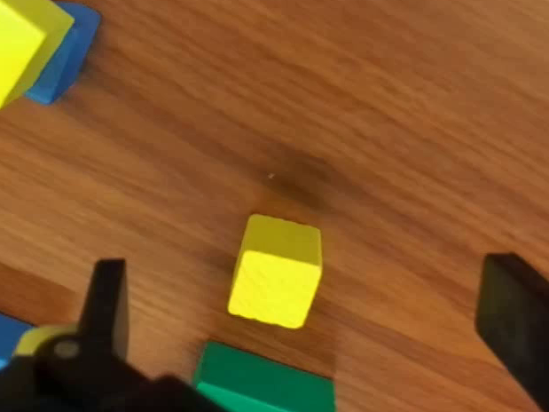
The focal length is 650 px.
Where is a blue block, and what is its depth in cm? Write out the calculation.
Position in the image: (64, 67)
Edges: (46, 104), (81, 4)
Span in the image = sqrt((81 - 46)**2 + (104 - 4)**2) = 106 px
Real span ~ 3.7 cm
Depth = focal length * real span / span in the image = 650 * 3.7 / 106 = 22.7 cm
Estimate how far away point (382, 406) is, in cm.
29.1
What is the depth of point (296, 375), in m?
0.284
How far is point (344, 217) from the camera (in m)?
0.251
